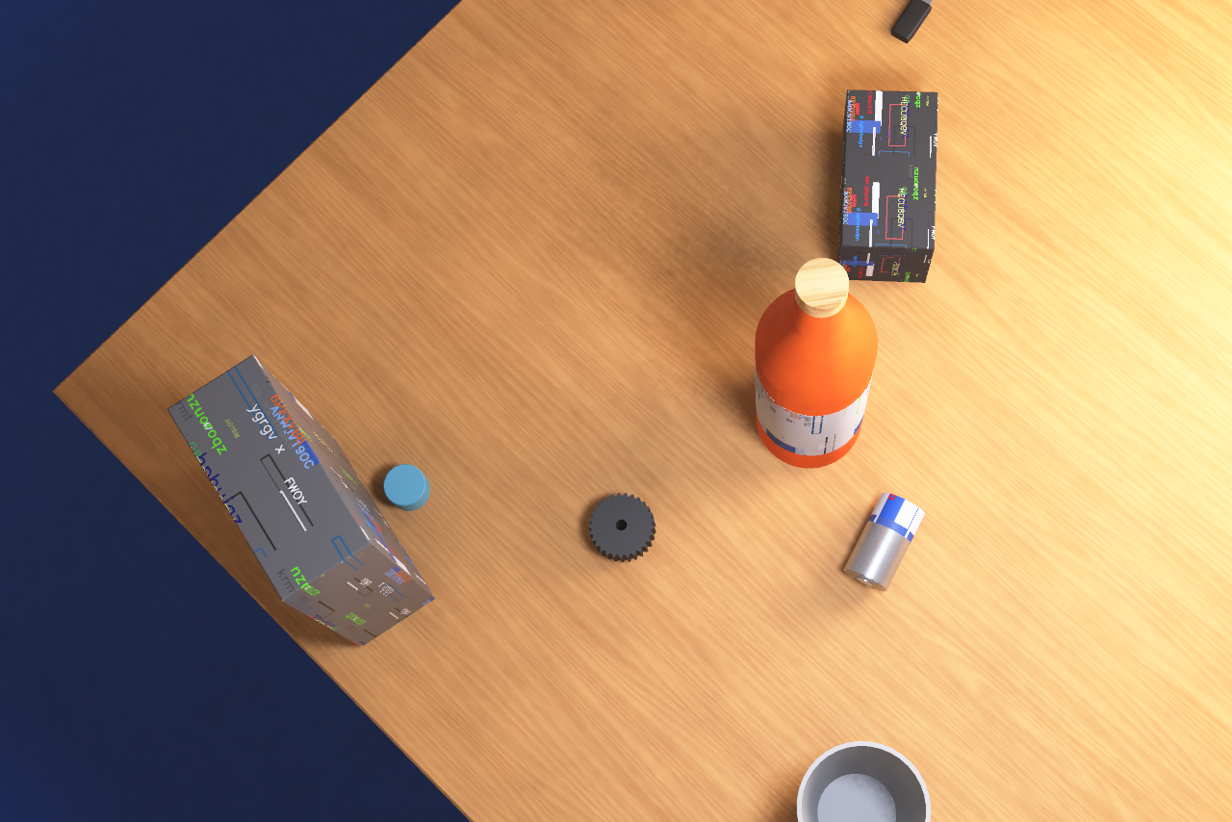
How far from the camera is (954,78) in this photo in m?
1.351

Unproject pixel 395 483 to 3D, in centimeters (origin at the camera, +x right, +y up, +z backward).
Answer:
(-15.8, -5.2, -128.4)

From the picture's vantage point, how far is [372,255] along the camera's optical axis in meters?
1.352

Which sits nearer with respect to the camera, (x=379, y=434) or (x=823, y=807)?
(x=823, y=807)

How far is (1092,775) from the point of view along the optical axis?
1.215 metres

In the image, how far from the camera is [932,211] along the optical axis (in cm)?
124.8

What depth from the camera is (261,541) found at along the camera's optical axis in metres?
1.075

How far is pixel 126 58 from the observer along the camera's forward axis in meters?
2.275

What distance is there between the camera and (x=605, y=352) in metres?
1.318

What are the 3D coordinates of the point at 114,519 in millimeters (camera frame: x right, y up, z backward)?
(-594, -128, -2122)

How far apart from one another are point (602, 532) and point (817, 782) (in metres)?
0.229

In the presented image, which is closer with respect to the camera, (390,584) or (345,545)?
(345,545)

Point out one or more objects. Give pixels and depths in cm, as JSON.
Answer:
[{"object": "gear", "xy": [617, 517], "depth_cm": 126.6}, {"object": "cylinder", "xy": [406, 487], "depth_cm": 128.3}]

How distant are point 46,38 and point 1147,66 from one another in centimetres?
148.8

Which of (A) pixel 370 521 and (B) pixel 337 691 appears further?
(B) pixel 337 691

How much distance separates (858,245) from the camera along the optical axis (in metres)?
1.246

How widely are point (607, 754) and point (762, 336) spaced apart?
330 mm

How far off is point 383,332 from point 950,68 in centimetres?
47.0
